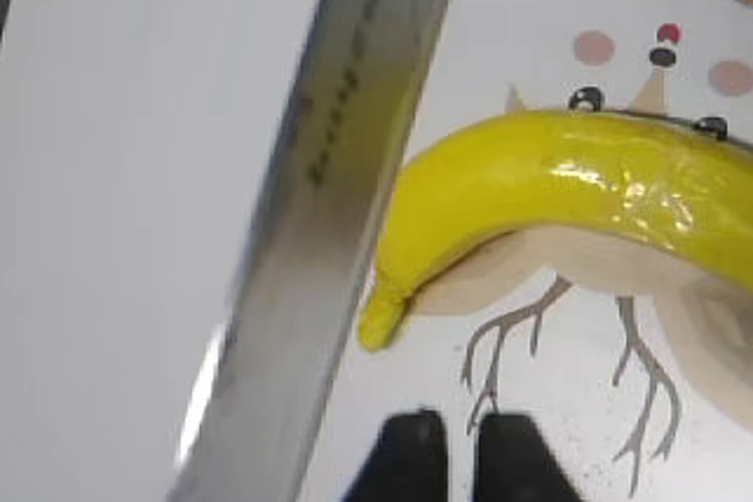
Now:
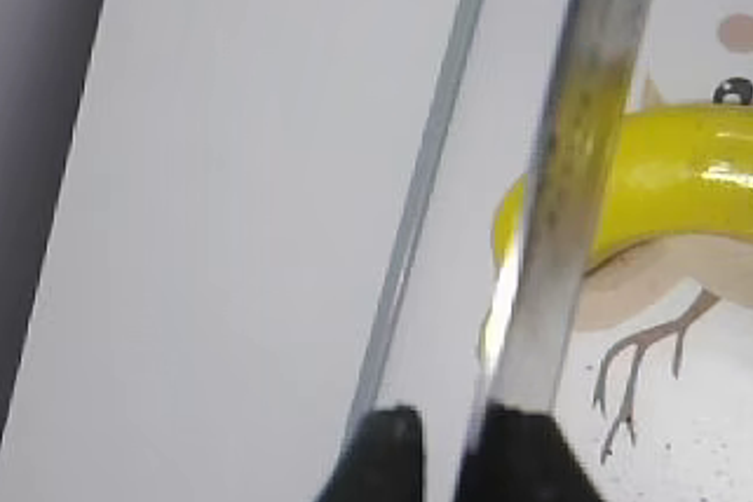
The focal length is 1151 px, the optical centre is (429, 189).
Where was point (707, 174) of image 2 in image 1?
[556, 171]
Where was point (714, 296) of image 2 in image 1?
[567, 282]
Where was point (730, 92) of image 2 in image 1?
[583, 100]
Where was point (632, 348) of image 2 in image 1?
[496, 329]
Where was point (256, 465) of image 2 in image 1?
[153, 445]
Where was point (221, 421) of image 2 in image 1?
[120, 404]
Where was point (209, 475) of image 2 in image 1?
[108, 455]
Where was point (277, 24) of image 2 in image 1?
[177, 32]
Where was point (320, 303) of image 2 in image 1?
[214, 292]
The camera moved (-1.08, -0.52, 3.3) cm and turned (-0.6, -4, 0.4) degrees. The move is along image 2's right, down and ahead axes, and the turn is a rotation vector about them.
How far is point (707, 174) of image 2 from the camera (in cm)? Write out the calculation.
Same point in image 1: (556, 171)
Lens distortion: small
Corrected for the turn = (556, 171) rotated by (0.6, 4, -0.4) degrees = (638, 158)
Disparity in x = 638 - 707 = -69 px
Pixels from centre = 638 - 429 = 209 px
Depth = (focal length * move right - pixels from centre * move ahead) / disparity = (1151 * (-1.08) - 209 * 3.3) / (-69) = (-1243.08 - 689.7) / (-69) = -1932.78 / (-69) = 28.0 cm
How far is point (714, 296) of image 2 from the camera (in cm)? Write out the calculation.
Same point in image 1: (567, 282)
Lens distortion: small
Corrected for the turn = (567, 282) rotated by (0.6, 4, -0.4) degrees = (650, 270)
Disparity in x = 650 - 714 = -64 px
Pixels from centre = 650 - 429 = 221 px
Depth = (focal length * move right - pixels from centre * move ahead) / disparity = (1151 * (-1.08) - 221 * 3.3) / (-64) = (-1243.08 - 729.3) / (-64) = -1972.38 / (-64) = 30.8 cm
